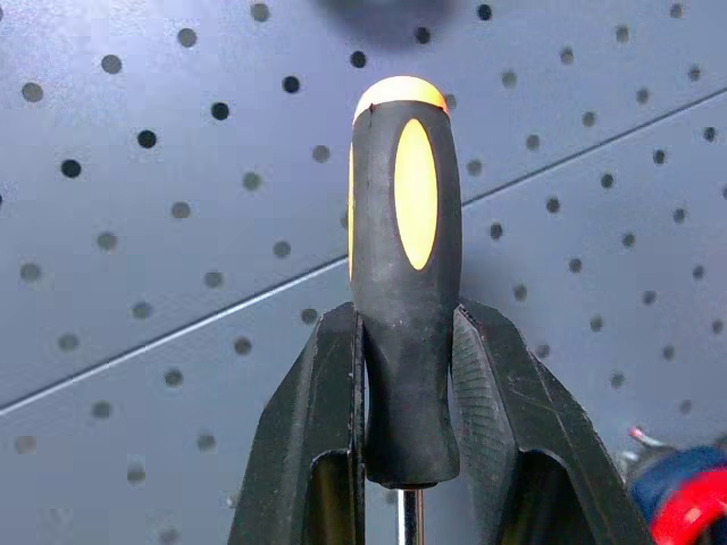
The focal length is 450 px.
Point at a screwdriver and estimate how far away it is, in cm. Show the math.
Pixel: (404, 209)
Edges: (357, 310), (453, 310)
Span in pixels = 453 − 357 = 96 px
Physical span ≈ 2.0 cm
Distance from the camera = focal length × physical span / span in pixels = 450 × 2.0 / 96 = 9.4 cm
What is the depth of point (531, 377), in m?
0.071
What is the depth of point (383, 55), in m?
0.174
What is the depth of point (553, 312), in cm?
19.4
